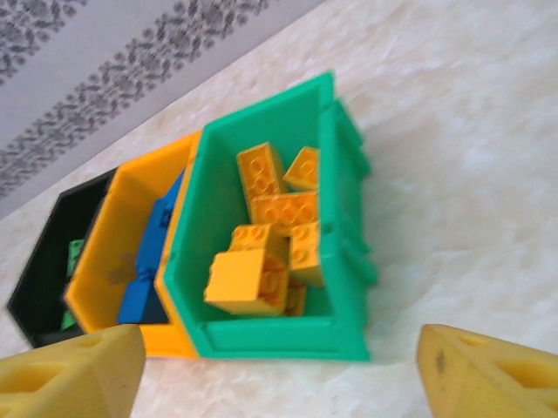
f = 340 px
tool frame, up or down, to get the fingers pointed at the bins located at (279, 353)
Down.
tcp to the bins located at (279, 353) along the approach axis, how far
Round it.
8 cm.
